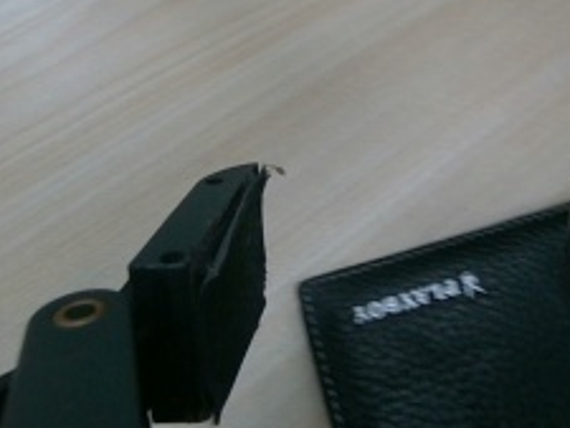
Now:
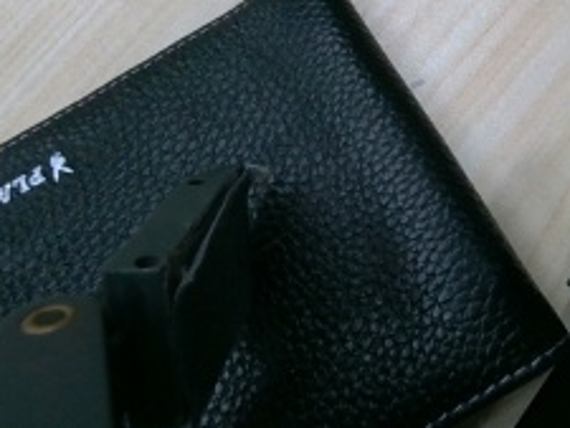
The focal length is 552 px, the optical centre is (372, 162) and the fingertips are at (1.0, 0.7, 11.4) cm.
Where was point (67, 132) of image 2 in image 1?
[474, 258]
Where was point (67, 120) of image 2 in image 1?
[471, 246]
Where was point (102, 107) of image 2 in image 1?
[506, 244]
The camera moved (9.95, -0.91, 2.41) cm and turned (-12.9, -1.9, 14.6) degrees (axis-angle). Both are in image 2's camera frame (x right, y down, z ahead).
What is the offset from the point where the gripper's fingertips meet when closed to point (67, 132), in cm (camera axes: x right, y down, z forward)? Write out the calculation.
Match in image 1: (474, 258)
Lens distortion: small
Corrected for the turn = (474, 258) rotated by (12.9, 1.9, -14.6) degrees = (497, 103)
Disparity in x = 497 − 67 = 430 px
Pixels from centre = 497 − 372 = 125 px
Depth = (focal length × move right − pixels from centre × move ahead) / disparity = (552 × 9.95 − 125 × 2.41) / 430 = (5492.4 − 301.25) / 430 = 5191.15 / 430 = 12.1 cm
Right of the camera = (x − centre x) × depth / focal length = (67 − 372) × 12.1 / 552 = -6.7 cm
Down from the camera = (y − centre y) × depth / focal length = (132 − 162) × 12.1 / 552 = -0.7 cm
From the fingertips = (right, down, depth) − fingertips = (-6.7, -0.7, 12.1) − (1.0, 0.7, 11.4) = (-7.7, -1.4, 0.7) cm
Between the fingers? no
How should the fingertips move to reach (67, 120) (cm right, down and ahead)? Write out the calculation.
Match in image 1: (471, 246)
Lens distortion: small
Corrected for the turn = (471, 246) rotated by (12.9, 1.9, -14.6) degrees = (492, 92)
Disparity in x = 492 − 67 = 425 px
Pixels from centre = 492 − 372 = 120 px
Depth = (focal length × move right − pixels from centre × move ahead) / disparity = (552 × 9.95 − 120 × 2.41) / 425 = (5492.4 − 289.2) / 425 = 5203.2 / 425 = 12.2 cm
Right of the camera = (x − centre x) × depth / focal length = (67 − 372) × 12.2 / 552 = -6.7 cm
Down from the camera = (y − centre y) × depth / focal length = (120 − 162) × 12.2 / 552 = -0.9 cm
From the fingertips = (right, down, depth) − fingertips = (-6.7, -0.9, 12.2) − (1.0, 0.7, 11.4) = (-7.7, -1.6, 0.8) cm
Between the fingers? no
